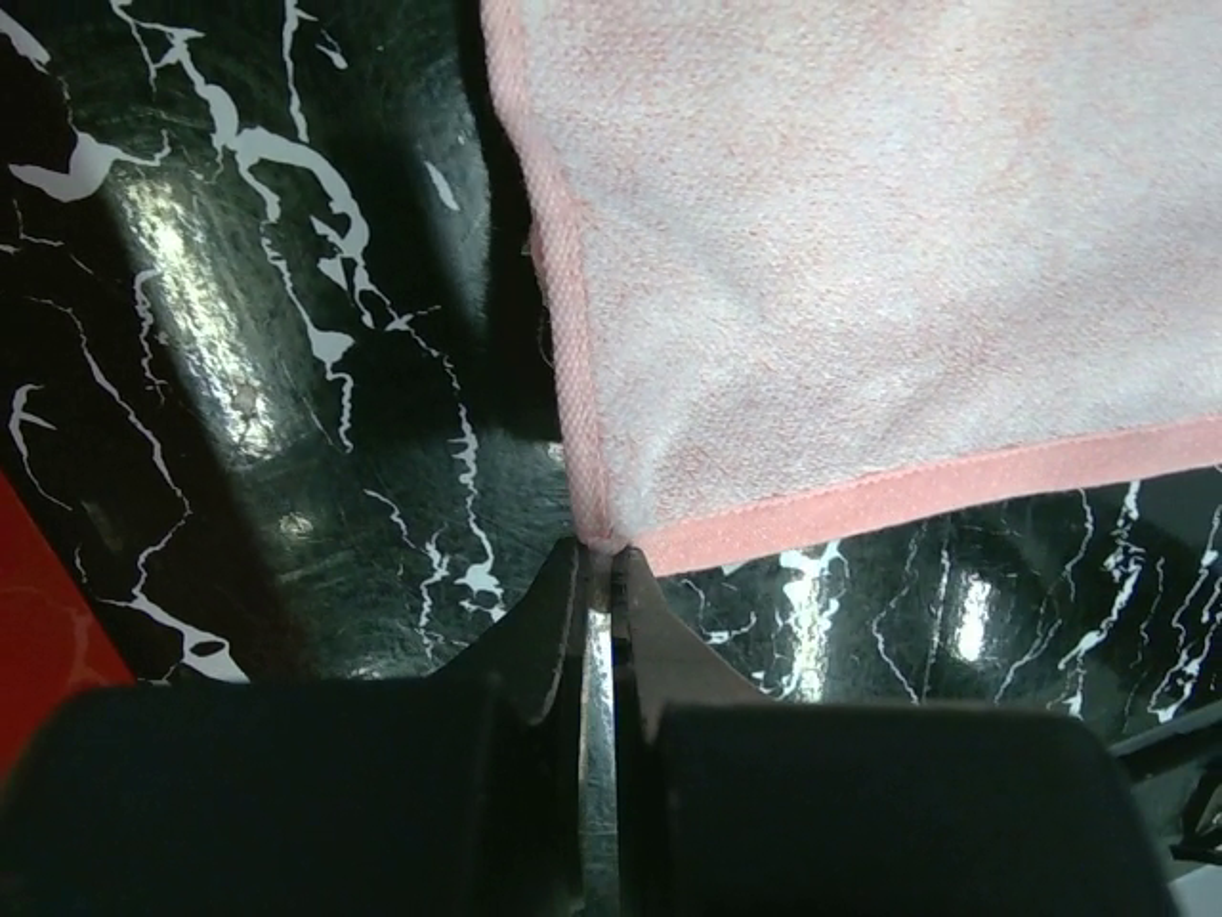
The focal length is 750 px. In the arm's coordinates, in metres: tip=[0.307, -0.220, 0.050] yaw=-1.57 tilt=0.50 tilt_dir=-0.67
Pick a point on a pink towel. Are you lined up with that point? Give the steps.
Pink towel: at (881, 256)
Going straight down, the gripper lands at: (554, 472)
Offset right in the image ≈ 0.074 m
Offset up in the image ≈ 0.051 m
Image right, in the arm's axes = (cos(yaw), sin(yaw)) = (cos(-1.57), sin(-1.57)) = (0.001, -1.000)
Image up, in the arm's axes = (-sin(yaw), cos(yaw)) = (1.000, 0.001)
Move = offset right × image right + offset up × image up = 0.074 × (0.001, -1.000) + 0.051 × (1.000, 0.001) = (0.051, -0.074) m
Goal = tip + move = (0.307, -0.220) + (0.051, -0.074) = (0.358, -0.294) m
Length of the move = √(0.051² + (-0.074)²) = 0.090 m
Lined up (within 0.02 m)? 0.090 ≥ 0.02, so no
